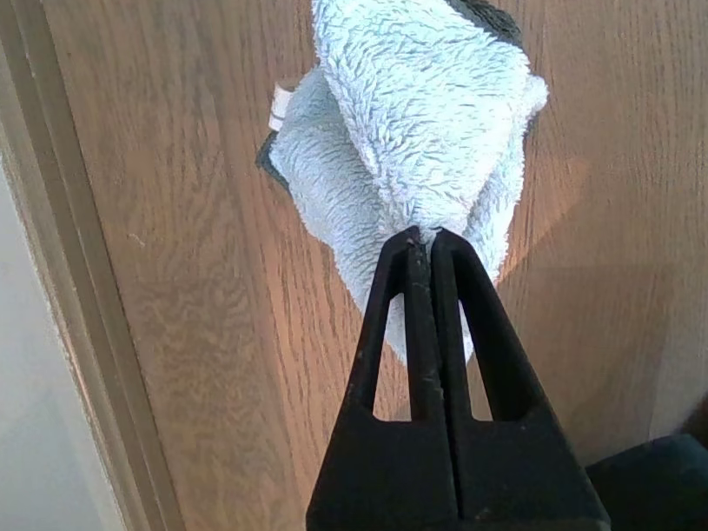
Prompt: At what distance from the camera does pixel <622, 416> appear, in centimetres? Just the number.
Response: 55

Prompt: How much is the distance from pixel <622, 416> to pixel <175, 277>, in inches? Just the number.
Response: 18

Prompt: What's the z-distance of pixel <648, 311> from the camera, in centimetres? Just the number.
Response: 50

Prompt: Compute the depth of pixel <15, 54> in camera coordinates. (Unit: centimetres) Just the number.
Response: 40

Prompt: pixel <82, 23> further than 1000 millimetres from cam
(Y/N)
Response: N

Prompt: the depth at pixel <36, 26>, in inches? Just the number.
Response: 16

